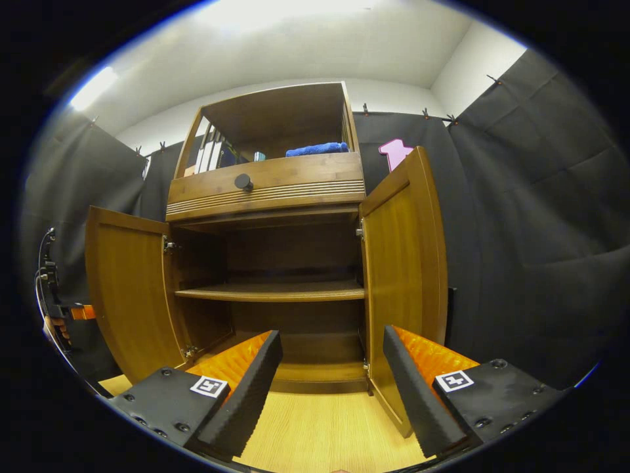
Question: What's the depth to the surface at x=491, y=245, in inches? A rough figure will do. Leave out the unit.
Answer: 29

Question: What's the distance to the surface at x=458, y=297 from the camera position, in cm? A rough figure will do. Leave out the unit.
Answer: 80

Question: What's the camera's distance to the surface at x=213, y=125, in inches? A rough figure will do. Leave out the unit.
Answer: 30

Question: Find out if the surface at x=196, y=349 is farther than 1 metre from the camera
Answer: no

